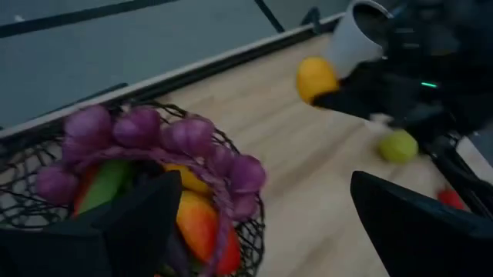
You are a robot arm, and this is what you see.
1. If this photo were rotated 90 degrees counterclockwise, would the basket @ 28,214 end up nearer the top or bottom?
Bottom.
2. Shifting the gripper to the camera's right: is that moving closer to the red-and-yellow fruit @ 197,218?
No.
